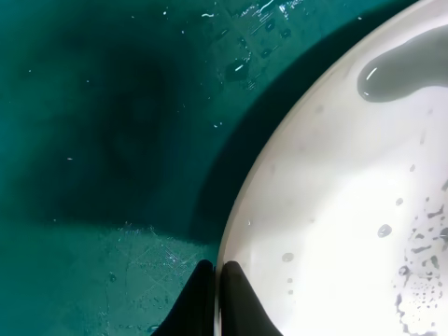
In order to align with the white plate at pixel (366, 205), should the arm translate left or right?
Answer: I'm going with right.
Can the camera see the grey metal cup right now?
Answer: Nope.
